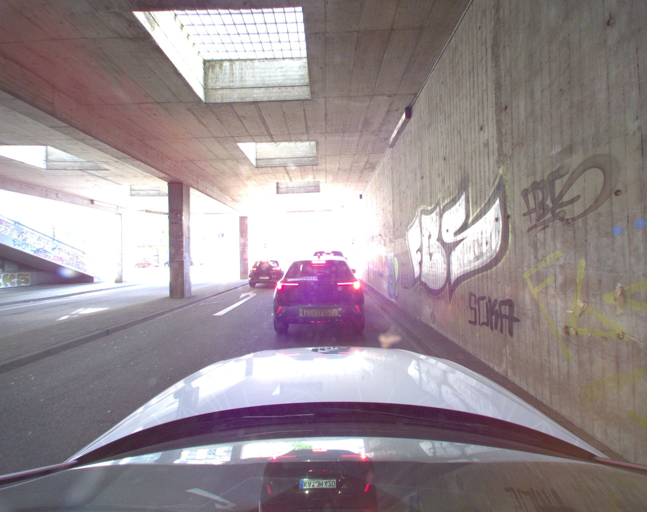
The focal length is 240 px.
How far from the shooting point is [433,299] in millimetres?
4701

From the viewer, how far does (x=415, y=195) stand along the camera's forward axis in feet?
17.8

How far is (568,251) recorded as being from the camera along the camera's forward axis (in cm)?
206

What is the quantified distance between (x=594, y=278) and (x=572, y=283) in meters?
0.18

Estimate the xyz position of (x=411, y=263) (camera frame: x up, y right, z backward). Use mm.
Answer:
(-221, 2014, -5818)

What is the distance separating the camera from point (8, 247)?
11.5 meters

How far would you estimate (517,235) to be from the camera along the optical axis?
2588mm

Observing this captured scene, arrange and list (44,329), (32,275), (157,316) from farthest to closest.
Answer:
(32,275)
(157,316)
(44,329)

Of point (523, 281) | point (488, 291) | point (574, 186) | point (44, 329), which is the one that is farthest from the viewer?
point (44, 329)

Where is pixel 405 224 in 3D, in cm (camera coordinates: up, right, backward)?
(76, 200, -625)

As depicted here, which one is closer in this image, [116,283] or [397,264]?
[397,264]

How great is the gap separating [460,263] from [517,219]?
1.22m

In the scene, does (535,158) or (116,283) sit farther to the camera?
(116,283)

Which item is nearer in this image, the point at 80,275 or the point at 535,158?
the point at 535,158

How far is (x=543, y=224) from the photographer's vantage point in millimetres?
2283

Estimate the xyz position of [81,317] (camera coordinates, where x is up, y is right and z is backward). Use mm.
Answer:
(-1510, -6010, -5903)

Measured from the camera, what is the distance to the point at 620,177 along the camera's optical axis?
5.55ft

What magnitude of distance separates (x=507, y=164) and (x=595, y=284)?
1.49 meters

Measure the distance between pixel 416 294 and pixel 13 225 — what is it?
1824cm

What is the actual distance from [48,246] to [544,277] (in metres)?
20.3

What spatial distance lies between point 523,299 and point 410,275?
11.3 feet

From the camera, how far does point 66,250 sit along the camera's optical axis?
1387 centimetres

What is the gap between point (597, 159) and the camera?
184 centimetres
